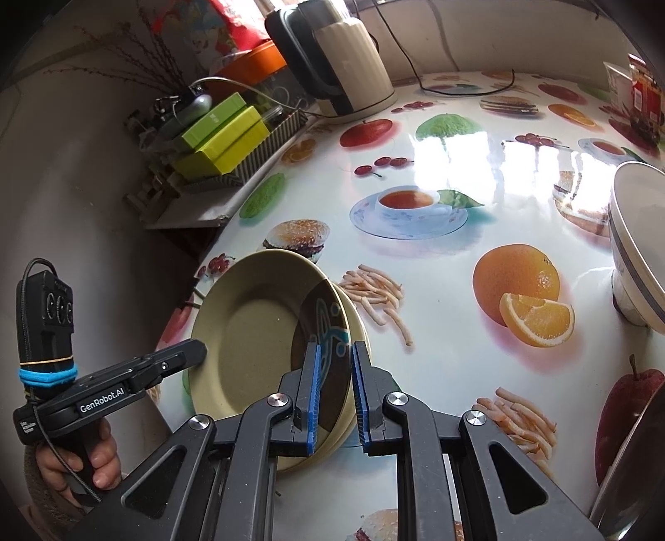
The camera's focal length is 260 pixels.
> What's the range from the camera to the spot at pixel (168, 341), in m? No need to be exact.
0.28 m
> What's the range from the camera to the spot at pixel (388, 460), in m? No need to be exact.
0.12 m
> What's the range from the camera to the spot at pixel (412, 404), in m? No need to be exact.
0.07 m
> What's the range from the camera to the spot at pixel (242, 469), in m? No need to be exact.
0.05 m
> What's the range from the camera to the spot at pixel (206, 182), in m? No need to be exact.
0.48 m
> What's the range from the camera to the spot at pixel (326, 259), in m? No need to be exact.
0.22 m
